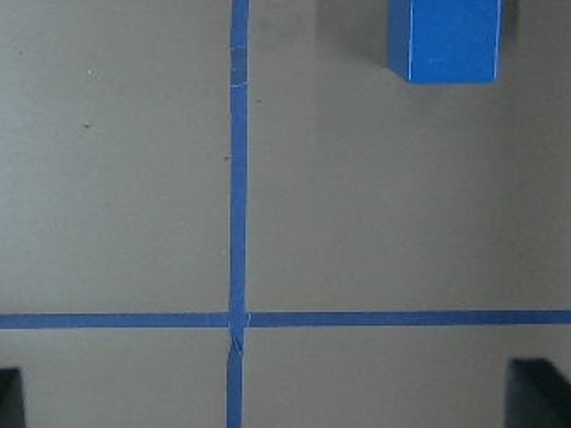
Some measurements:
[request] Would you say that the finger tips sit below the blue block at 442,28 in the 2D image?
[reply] yes
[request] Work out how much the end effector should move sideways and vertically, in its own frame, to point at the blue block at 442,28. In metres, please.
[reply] right by 0.115 m / up by 0.067 m
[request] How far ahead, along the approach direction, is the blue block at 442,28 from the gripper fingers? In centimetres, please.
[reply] 27.4 cm
